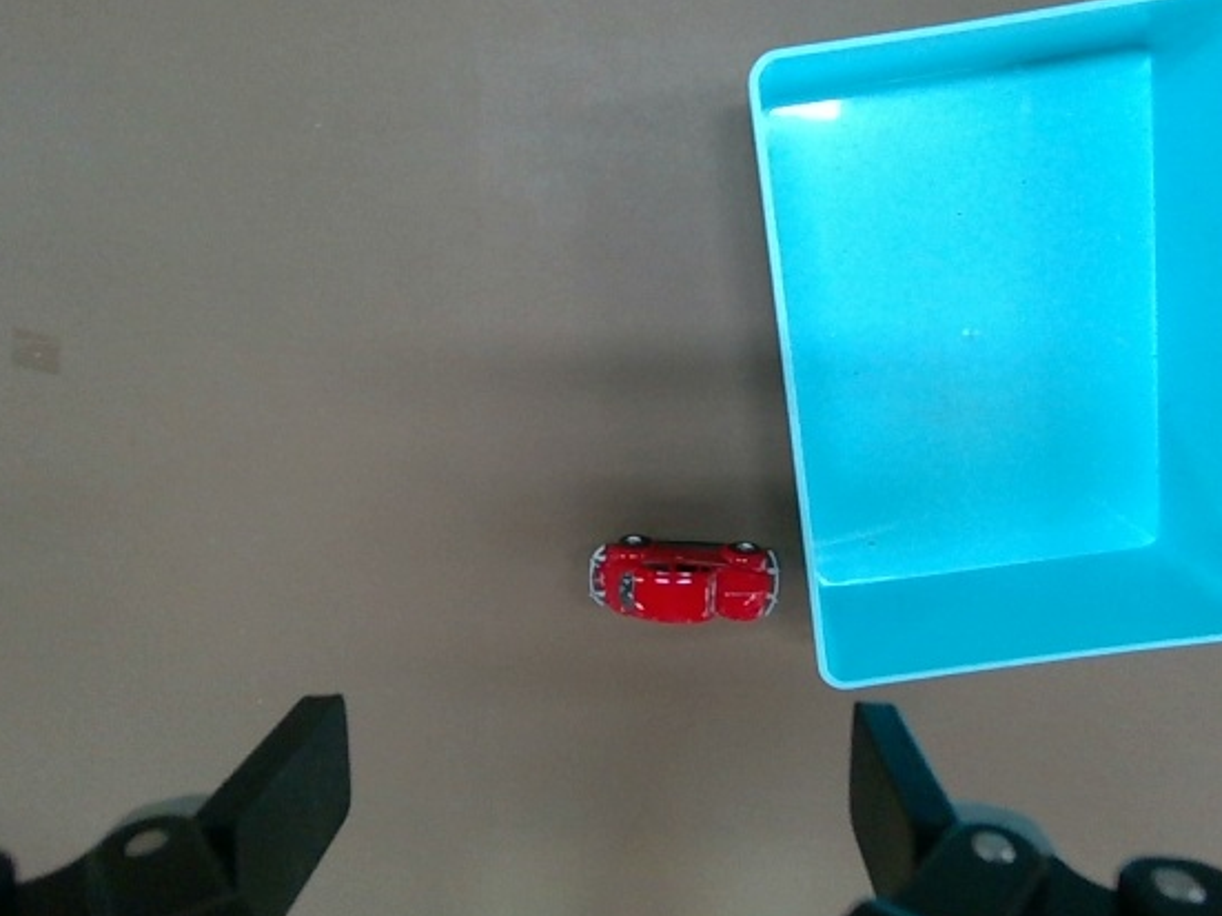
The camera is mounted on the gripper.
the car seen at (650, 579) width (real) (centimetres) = 4.8
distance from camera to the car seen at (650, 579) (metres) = 0.510
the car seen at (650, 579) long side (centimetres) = 11.6
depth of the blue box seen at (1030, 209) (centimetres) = 49.4
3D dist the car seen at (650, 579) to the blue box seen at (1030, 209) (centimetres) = 30.9
